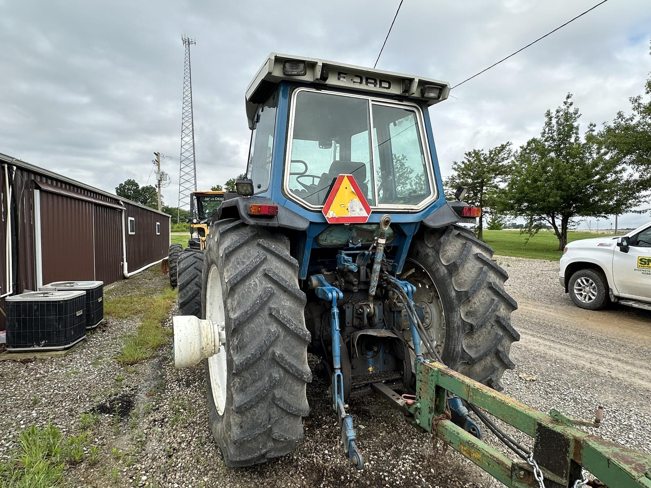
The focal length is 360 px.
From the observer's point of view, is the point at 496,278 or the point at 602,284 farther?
the point at 602,284

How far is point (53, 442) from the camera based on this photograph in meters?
2.38

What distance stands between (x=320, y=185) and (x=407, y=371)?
1431 mm

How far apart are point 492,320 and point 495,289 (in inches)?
8.1

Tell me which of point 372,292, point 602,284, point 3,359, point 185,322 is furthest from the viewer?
point 602,284

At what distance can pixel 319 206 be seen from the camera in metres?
2.35

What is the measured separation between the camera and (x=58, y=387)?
10.9 feet

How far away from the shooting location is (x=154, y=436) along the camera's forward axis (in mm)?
2537

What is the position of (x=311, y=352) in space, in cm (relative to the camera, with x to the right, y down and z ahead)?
(-11, 85, 279)

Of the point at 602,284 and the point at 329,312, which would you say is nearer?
the point at 329,312

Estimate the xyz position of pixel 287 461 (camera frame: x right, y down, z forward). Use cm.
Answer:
(-24, 137, 225)

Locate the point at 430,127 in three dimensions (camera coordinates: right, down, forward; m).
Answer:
(0.84, -0.93, 2.87)

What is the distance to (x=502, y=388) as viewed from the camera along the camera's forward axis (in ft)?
8.24

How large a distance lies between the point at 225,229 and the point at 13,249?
498 cm

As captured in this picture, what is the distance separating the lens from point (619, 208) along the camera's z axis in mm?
15344

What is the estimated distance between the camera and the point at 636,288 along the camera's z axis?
5.78 meters

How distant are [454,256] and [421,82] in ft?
4.31

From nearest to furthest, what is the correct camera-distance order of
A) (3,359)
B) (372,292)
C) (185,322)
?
(185,322), (372,292), (3,359)

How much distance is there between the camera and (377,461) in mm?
2275

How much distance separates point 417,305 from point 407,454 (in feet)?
3.41

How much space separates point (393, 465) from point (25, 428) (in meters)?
2.68

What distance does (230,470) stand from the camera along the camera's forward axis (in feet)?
7.14
